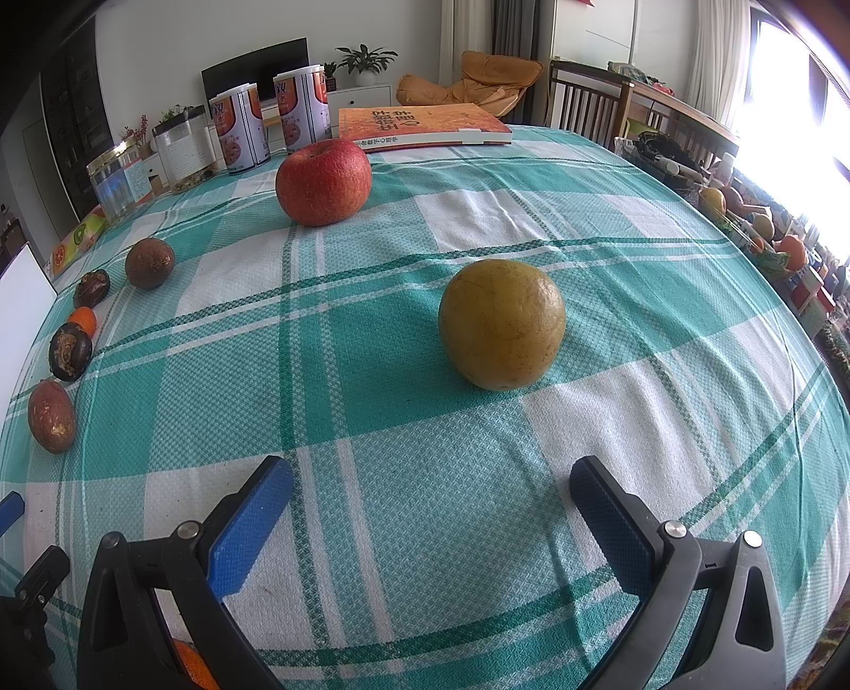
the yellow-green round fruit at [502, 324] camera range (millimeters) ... 102
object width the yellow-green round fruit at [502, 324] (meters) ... 0.045
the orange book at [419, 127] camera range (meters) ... 0.305
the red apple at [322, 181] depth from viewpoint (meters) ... 0.172
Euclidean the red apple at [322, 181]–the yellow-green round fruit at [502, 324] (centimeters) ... 15.2
